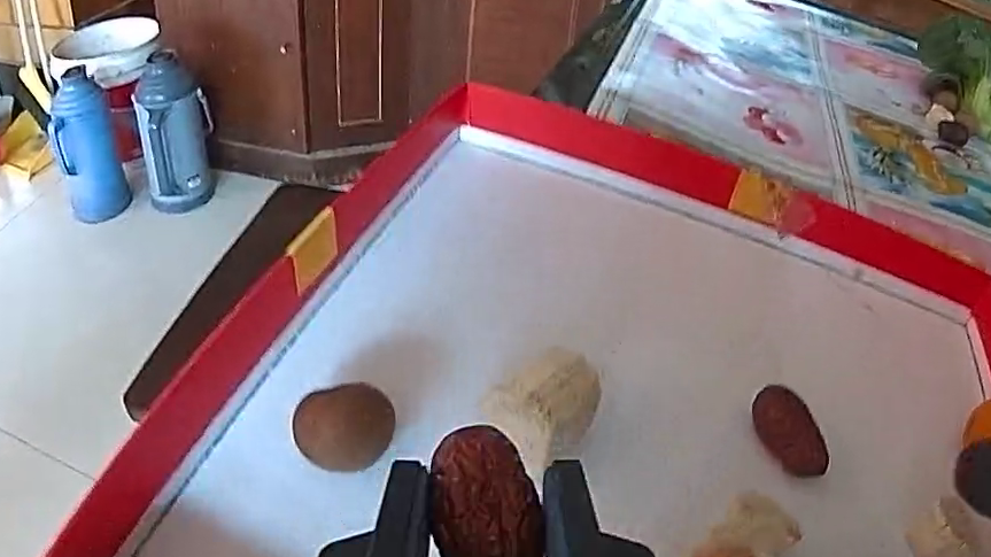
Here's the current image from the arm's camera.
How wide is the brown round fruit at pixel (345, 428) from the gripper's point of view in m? About 0.026 meters
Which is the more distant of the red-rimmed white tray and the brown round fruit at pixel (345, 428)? The red-rimmed white tray
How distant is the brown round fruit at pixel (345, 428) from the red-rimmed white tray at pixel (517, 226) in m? About 0.123 meters
